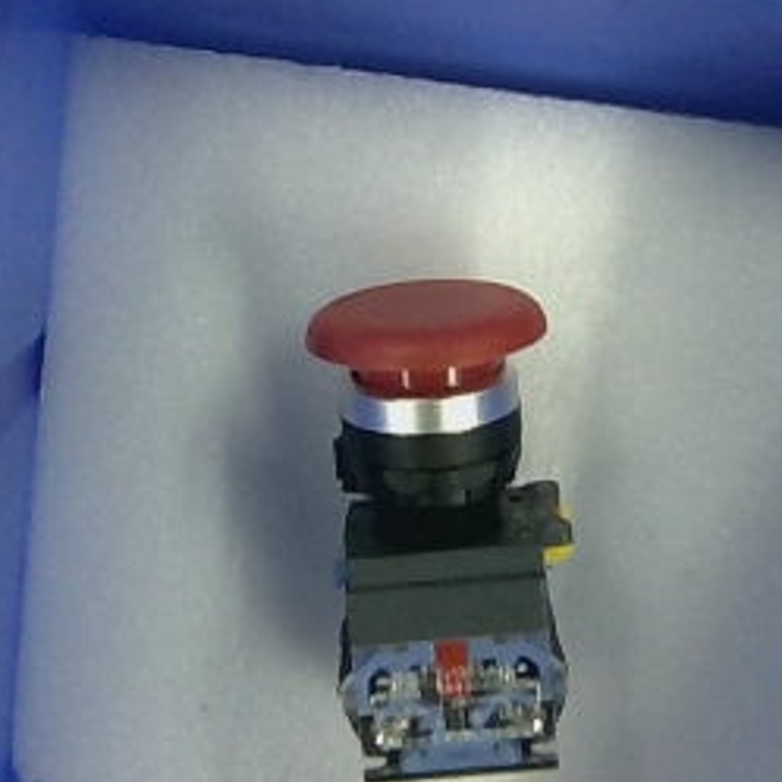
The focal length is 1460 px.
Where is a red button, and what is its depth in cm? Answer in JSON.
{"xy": [422, 337], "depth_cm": 22.3}
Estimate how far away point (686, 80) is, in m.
0.241
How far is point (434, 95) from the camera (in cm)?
25.1
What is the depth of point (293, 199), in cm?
25.2
